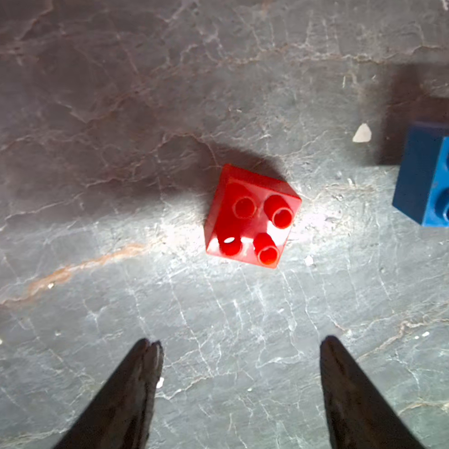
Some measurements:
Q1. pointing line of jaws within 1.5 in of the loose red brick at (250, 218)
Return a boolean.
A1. true

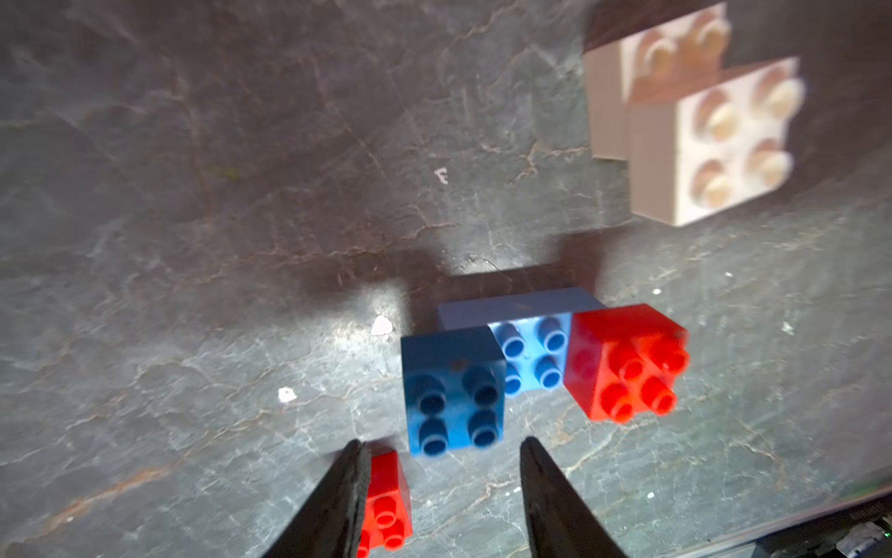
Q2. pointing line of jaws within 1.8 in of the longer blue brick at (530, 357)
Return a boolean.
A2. true

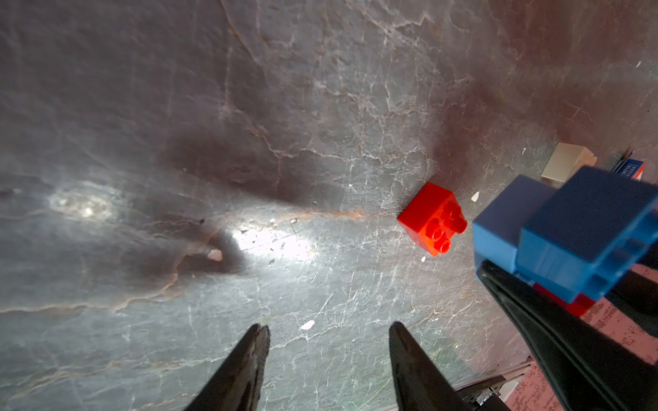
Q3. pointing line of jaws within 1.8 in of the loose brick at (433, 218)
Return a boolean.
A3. false

